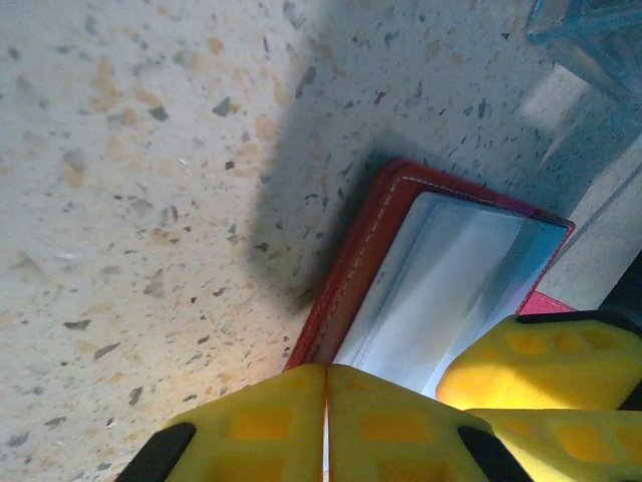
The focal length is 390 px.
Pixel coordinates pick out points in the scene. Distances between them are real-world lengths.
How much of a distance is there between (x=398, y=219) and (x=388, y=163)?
0.014 metres

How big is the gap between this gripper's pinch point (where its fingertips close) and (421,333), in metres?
0.049

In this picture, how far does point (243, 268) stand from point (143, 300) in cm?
1.8

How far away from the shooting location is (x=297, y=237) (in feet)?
0.250

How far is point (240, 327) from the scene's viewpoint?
80mm

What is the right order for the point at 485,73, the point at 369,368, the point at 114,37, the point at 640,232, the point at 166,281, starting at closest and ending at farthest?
1. the point at 114,37
2. the point at 166,281
3. the point at 485,73
4. the point at 369,368
5. the point at 640,232

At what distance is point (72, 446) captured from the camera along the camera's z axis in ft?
0.222

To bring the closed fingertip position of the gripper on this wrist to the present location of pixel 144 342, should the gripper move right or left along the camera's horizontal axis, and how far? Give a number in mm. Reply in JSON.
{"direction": "left", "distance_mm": 31}

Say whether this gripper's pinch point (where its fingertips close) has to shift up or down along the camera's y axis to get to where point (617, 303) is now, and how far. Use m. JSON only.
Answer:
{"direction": "down", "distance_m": 0.060}

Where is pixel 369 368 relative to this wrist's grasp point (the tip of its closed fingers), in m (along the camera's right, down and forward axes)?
(0.013, 0.004, 0.023)

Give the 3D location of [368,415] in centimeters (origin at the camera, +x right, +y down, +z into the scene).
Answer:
(0.8, 3.0, 6.7)

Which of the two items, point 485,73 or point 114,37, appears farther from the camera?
point 485,73

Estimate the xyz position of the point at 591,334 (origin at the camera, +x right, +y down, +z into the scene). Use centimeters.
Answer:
(8.9, 3.1, 12.7)

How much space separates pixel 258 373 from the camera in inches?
3.62

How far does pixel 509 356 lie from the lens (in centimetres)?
12.2

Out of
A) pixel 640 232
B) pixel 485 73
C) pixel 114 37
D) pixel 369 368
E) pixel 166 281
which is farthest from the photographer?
pixel 640 232

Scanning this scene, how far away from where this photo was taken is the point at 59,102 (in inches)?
1.63

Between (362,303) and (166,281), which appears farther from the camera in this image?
(362,303)

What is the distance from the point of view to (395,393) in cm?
7.3

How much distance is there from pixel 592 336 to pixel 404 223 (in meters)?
0.086

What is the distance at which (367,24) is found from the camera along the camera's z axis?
0.061 m

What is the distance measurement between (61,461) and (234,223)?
0.170ft

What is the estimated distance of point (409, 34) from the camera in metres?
0.067

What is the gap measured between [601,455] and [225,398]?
0.088 meters

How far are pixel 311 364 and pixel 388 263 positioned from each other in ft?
0.097

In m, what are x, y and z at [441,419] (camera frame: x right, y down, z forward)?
(0.020, 0.029, 0.064)
